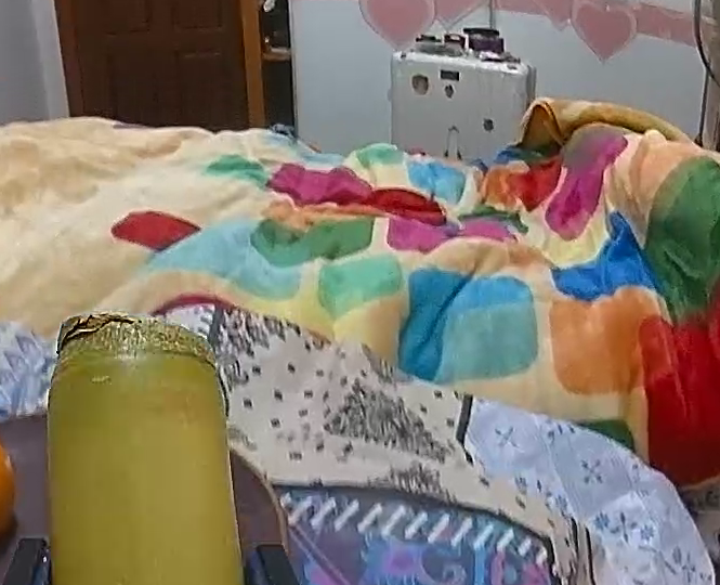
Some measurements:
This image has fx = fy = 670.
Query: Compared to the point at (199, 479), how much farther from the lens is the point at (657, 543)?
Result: 12.9 inches
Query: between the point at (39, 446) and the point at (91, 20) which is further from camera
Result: the point at (91, 20)
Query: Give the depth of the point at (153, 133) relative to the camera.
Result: 38.8 inches
